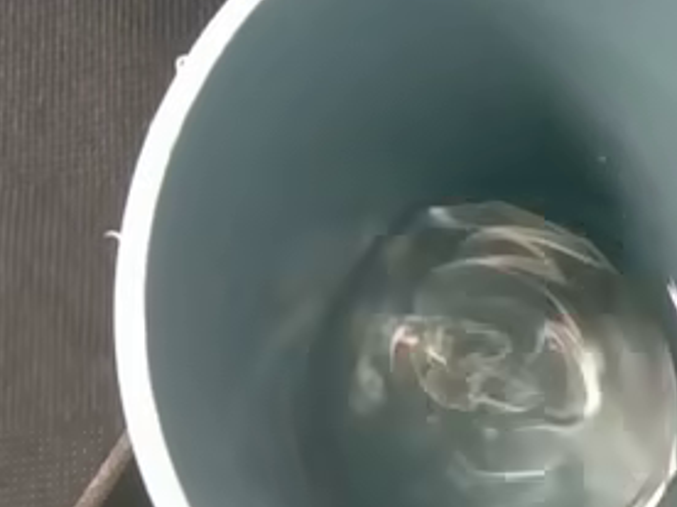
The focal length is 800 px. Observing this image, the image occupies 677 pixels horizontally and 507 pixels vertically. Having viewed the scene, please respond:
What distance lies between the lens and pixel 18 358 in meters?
0.173

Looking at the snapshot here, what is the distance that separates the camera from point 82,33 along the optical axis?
0.627ft

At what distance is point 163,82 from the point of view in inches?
7.25

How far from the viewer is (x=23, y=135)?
7.35 inches

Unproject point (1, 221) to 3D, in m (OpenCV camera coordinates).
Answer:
(-0.070, -0.006, 0.182)

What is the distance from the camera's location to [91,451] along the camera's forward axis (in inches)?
6.50

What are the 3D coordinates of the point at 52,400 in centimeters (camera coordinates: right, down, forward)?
(-5.7, 3.0, 16.9)

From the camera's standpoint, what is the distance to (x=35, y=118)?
0.614ft

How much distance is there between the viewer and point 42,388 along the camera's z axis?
0.170 metres

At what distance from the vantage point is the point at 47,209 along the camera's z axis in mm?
181

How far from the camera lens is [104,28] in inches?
7.50
